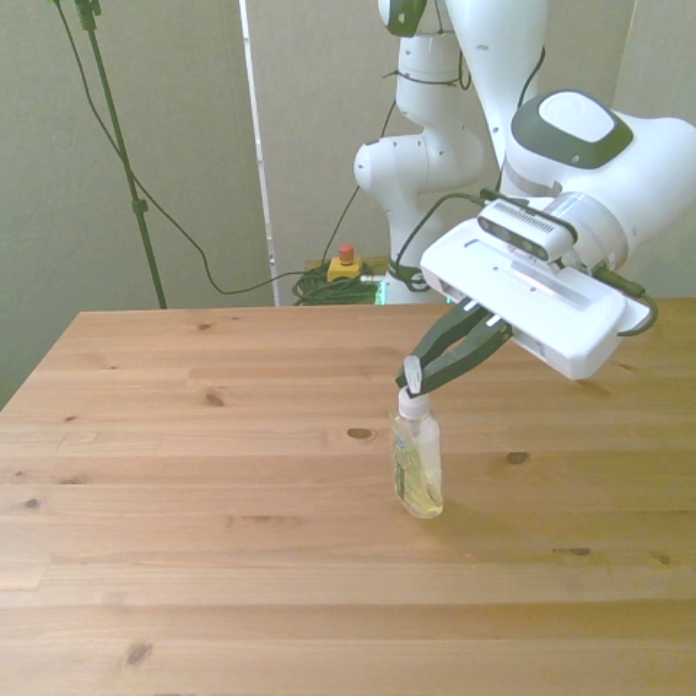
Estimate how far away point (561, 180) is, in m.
0.520
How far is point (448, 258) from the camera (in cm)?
54.9
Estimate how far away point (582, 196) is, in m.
0.493
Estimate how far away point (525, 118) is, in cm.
52.7
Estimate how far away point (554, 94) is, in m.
0.528
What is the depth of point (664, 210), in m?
0.489
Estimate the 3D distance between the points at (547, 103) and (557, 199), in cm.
9.5
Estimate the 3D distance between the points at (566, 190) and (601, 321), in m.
0.143
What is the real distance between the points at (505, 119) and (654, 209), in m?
0.252
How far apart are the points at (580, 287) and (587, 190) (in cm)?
9.5
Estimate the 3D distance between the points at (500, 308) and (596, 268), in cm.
8.6
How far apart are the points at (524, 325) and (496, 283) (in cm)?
5.6
